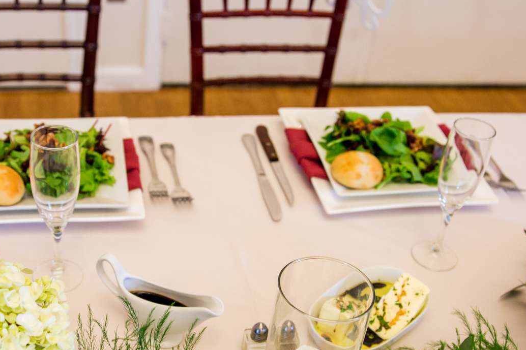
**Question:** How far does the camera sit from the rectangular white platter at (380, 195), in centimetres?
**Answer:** 150.2 centimetres

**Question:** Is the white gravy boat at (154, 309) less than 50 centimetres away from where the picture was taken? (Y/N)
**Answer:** N

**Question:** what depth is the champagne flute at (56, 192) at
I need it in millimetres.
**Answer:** 1223 millimetres

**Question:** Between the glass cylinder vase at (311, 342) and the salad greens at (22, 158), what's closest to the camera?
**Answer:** the glass cylinder vase

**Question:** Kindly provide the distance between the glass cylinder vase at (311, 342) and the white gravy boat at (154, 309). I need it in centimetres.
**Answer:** 21.3 centimetres

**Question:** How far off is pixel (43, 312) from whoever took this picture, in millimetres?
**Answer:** 961 millimetres

